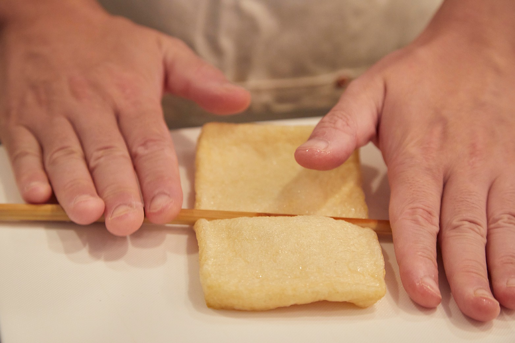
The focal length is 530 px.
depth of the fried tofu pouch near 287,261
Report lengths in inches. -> ~9.0 inches
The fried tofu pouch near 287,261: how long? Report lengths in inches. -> ~3.1 inches
